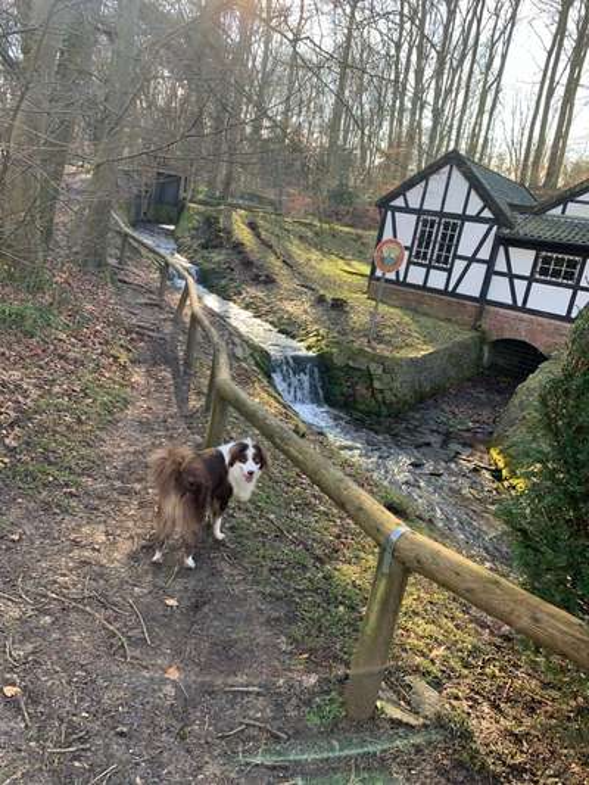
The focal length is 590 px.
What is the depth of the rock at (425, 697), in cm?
349.6
